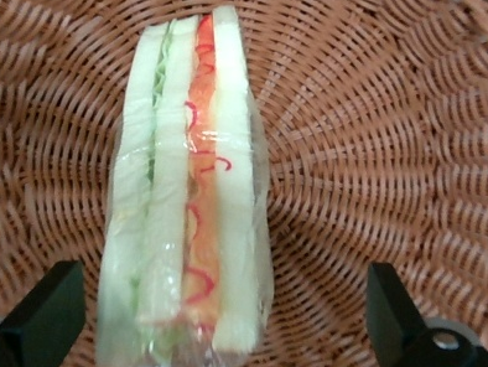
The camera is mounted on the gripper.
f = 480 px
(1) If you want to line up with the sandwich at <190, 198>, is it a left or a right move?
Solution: Left
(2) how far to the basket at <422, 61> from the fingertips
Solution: Approximately 14.6cm
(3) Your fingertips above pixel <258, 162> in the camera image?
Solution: No
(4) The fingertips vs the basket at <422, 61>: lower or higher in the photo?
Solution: Lower
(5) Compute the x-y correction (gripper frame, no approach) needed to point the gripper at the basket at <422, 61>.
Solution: Right by 9.3cm / up by 6.6cm
